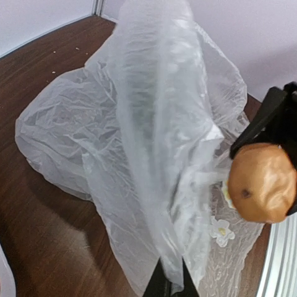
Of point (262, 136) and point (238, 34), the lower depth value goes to point (262, 136).
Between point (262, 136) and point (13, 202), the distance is 0.319 metres.
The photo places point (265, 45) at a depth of 0.482 metres.
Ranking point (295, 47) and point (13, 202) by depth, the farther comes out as point (295, 47).
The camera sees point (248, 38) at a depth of 0.497 metres.
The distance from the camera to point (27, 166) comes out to 0.280 metres.
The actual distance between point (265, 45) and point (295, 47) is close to 0.089 metres.
